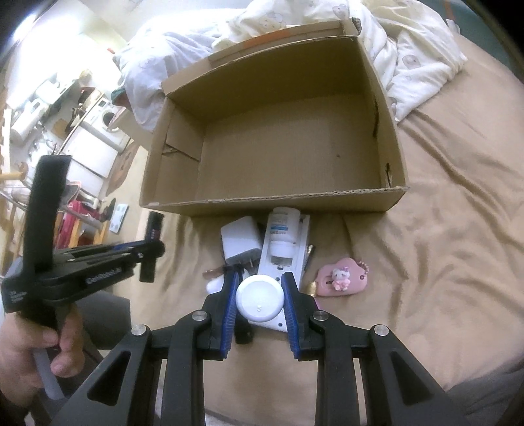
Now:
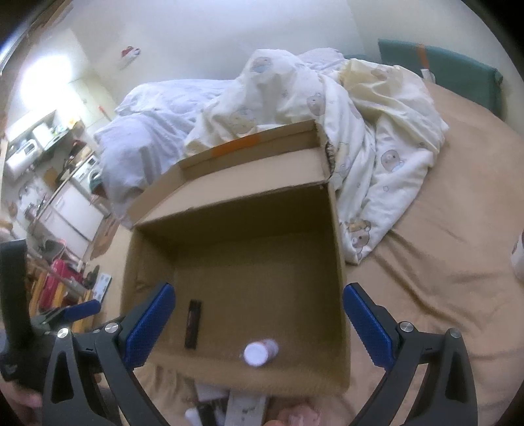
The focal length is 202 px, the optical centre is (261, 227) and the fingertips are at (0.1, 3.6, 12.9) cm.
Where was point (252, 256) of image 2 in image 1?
[285, 116]
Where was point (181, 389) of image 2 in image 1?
[203, 262]
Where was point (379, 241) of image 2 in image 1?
[405, 115]
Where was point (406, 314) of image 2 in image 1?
[438, 179]
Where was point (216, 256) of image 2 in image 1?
[249, 120]
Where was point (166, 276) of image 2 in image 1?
[196, 144]
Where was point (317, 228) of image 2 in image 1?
[346, 89]
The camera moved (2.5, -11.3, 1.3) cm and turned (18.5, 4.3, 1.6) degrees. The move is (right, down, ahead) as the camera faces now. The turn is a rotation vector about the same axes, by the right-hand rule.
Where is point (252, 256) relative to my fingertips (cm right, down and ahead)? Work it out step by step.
In image 1: (285, 116)
Lens distortion: too large to triangulate
Depth ~ 28.6 cm
Right of the camera = (x - centre x) * depth / focal length = (252 - 261) * 28.6 / 202 = -1.3 cm
Down from the camera = (y - centre y) * depth / focal length = (256 - 227) * 28.6 / 202 = 4.1 cm
Offset = (right, down, depth) - fingertips = (-1.3, 4.1, 28.6) - (0.1, 3.6, 12.9) = (-1.4, 0.5, 15.7) cm
Between the fingers? no
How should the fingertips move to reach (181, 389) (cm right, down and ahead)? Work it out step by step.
In image 1: (203, 262)
Lens distortion: too large to triangulate
Depth ~ 21.1 cm
Right of the camera ~ -11.9 cm
Down from the camera ~ 24.0 cm
Offset = (right, down, depth) - fingertips = (-11.9, 24.0, 21.1) - (0.1, 3.6, 12.9) = (-12.0, 20.4, 8.2) cm
Between the fingers? no
